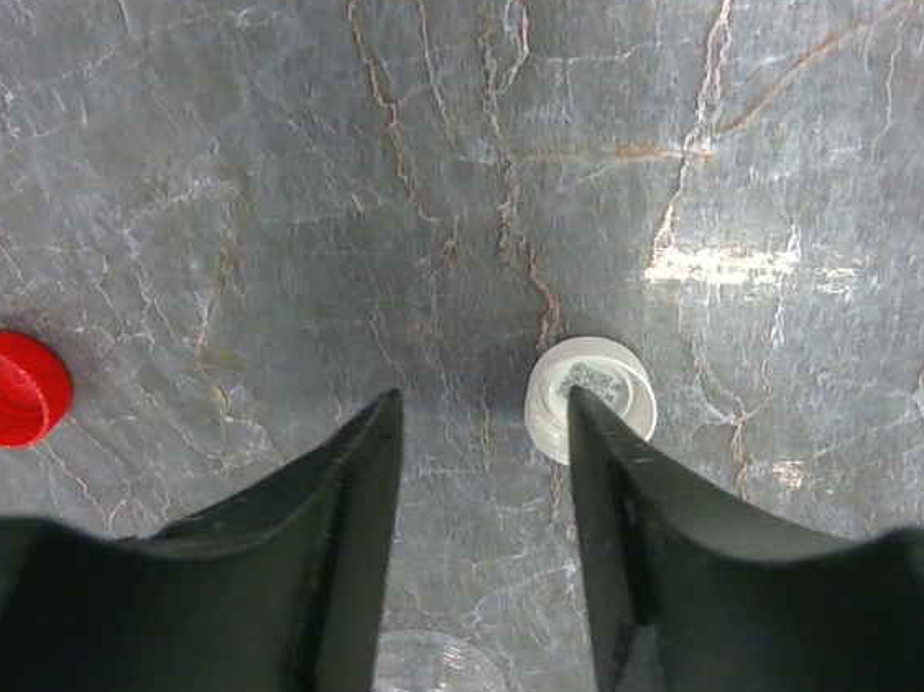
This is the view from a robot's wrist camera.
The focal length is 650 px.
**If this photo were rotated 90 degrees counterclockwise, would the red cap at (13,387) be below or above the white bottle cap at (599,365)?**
Below.

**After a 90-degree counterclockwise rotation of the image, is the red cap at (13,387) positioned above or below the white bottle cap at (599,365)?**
Below.

